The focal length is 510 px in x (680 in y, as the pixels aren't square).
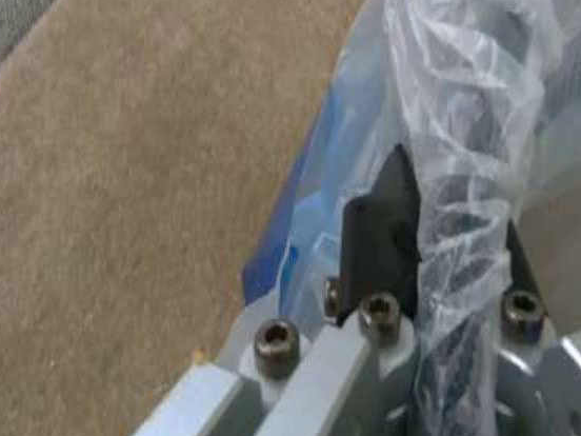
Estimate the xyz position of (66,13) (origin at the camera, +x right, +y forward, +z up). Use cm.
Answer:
(-19.7, 48.6, 13.8)

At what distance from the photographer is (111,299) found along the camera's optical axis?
0.399 metres

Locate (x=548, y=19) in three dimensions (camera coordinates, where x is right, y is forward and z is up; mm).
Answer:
(63, 115, 36)

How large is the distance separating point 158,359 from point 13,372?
9.5 centimetres

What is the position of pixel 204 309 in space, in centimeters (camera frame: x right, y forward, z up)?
(-6.2, 39.6, -5.0)

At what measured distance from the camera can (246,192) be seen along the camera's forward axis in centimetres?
42.9

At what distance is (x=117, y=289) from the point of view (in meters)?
0.401

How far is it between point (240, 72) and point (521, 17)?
37.3 cm

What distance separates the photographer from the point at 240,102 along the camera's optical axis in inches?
17.98

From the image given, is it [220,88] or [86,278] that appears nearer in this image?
[86,278]

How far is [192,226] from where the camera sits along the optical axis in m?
0.418

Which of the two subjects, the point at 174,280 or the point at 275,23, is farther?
the point at 275,23

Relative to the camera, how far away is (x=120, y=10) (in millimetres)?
489

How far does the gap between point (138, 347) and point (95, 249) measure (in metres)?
0.069

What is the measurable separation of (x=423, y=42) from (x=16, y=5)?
0.471 meters

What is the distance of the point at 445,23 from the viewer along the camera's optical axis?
118mm

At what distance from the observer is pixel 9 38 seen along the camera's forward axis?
476 millimetres

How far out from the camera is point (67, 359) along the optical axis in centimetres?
38.5

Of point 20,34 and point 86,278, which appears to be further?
point 20,34

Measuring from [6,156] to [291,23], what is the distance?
0.249m
